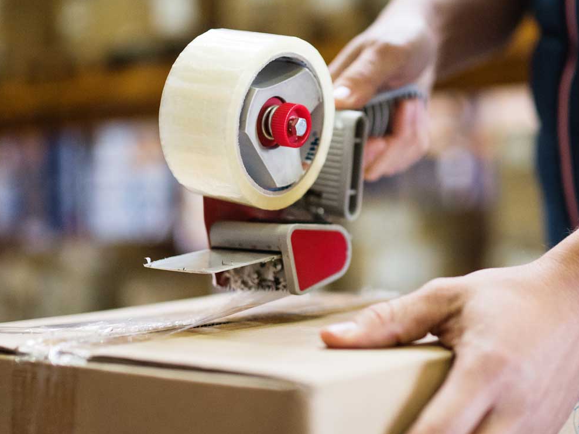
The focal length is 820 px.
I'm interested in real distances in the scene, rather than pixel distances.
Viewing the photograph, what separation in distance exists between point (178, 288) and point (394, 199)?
783mm

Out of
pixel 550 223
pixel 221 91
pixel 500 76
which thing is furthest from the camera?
pixel 500 76

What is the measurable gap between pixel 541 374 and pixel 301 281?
0.87ft

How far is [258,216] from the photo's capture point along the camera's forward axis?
2.32ft

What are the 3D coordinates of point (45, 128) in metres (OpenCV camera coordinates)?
(-1.05, -0.38, 3.72)

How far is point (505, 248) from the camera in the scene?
2.04m

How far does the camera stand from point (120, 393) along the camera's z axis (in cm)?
51

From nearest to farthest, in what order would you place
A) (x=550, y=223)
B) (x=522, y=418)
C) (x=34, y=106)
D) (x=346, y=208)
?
(x=522, y=418) < (x=346, y=208) < (x=550, y=223) < (x=34, y=106)

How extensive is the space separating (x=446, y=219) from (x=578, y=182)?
1.41m

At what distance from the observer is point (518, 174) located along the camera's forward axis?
6.60 feet

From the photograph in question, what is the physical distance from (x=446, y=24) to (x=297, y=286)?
46cm

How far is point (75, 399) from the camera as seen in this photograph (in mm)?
537

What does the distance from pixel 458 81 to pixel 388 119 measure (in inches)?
52.3

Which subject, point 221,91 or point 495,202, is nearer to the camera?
point 221,91

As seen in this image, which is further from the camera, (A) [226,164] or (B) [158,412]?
(A) [226,164]

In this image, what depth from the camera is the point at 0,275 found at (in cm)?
348

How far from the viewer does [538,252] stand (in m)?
2.00

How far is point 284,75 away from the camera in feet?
2.12

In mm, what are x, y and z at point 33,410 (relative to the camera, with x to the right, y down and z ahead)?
(-167, 128, 561)

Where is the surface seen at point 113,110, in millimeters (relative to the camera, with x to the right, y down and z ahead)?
(-622, -382, 3043)

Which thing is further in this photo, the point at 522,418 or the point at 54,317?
the point at 54,317

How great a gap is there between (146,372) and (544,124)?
0.59 metres

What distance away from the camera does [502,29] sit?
3.58 feet
